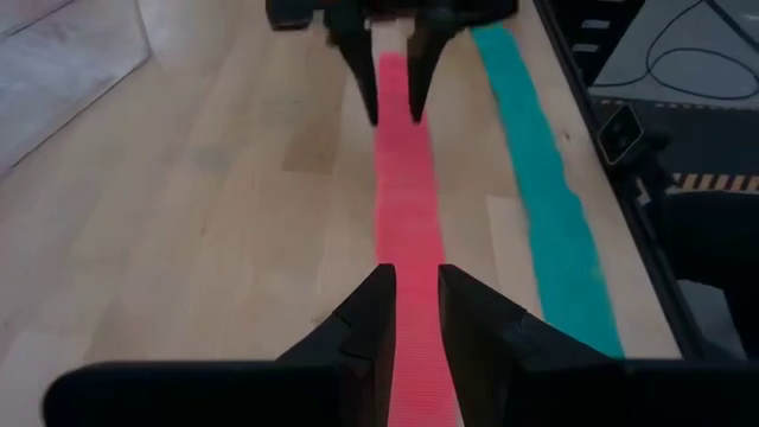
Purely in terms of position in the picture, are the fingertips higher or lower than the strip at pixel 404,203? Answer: lower
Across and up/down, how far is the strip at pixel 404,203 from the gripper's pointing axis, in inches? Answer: right 0.3, down 1.7
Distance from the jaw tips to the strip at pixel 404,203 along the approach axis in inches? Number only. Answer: 8.2
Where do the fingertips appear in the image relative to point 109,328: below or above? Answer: above
